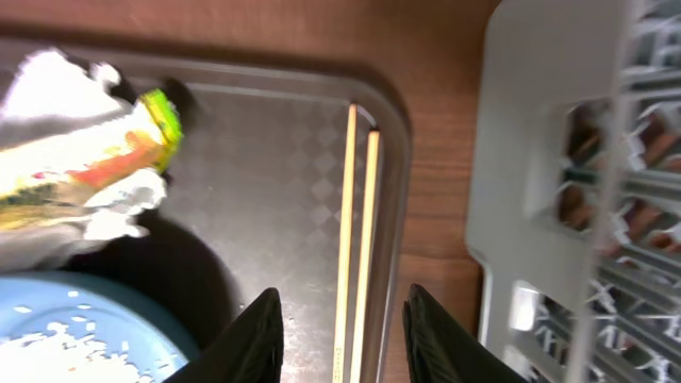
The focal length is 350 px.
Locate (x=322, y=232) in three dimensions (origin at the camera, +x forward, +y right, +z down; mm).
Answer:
(236, -10, 29)

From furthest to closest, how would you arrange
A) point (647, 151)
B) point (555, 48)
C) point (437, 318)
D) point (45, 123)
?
point (647, 151), point (45, 123), point (555, 48), point (437, 318)

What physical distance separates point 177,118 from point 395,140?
133 millimetres

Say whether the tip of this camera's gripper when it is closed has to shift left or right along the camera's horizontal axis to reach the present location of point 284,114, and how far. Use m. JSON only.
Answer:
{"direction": "left", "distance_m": 0.033}

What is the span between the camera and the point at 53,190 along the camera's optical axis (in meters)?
0.190

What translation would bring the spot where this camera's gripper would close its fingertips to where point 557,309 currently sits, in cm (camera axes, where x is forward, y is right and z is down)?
(8.1, 11.3, 2.6)

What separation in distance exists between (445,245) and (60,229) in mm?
243

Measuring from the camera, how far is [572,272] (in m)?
0.157

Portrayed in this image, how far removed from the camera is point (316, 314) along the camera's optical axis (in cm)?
24.6

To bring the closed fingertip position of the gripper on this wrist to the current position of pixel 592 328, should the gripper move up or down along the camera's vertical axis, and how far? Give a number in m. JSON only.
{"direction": "down", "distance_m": 0.028}

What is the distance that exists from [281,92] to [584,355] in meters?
0.211

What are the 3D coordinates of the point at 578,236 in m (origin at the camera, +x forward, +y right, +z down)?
(0.158, 0.111, 0.022)

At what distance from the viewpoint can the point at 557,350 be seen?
171 millimetres

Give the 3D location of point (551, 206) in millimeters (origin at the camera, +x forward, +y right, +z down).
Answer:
(179, 112, 9)

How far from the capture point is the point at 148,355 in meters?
0.234

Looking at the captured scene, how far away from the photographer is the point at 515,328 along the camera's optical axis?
7.65 inches

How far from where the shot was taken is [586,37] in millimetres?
155

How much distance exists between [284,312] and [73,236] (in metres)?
0.137

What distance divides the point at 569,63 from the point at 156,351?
0.983ft

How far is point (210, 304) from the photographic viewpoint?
237 millimetres

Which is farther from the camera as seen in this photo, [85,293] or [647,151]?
[647,151]

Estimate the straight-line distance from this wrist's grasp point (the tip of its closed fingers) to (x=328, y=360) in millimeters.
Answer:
183

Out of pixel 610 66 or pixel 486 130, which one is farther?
pixel 486 130

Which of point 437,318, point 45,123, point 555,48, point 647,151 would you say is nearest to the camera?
point 437,318

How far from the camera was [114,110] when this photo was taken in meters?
0.196

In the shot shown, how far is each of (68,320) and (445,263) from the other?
0.259 metres
